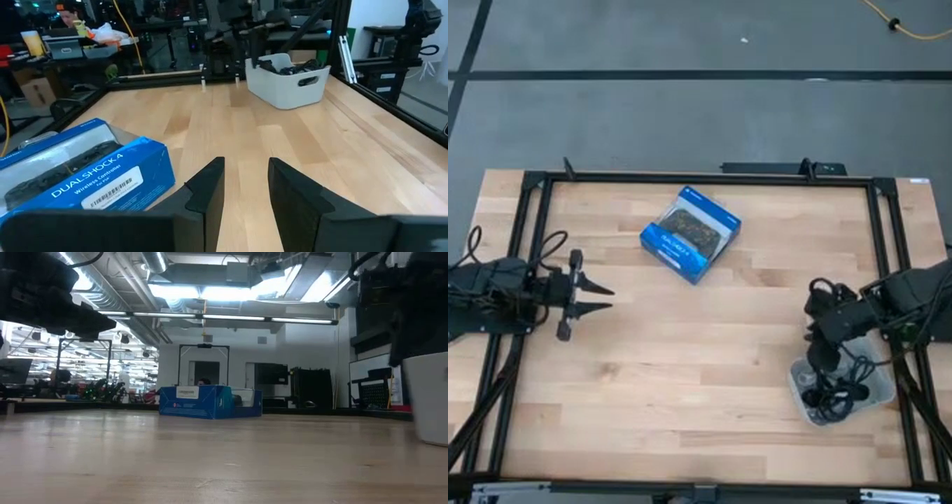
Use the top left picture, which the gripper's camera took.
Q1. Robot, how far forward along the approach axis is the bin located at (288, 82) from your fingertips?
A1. To be level with the bin located at (288, 82), the gripper must still advance 38.4 cm.

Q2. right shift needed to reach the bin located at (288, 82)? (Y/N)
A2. Y

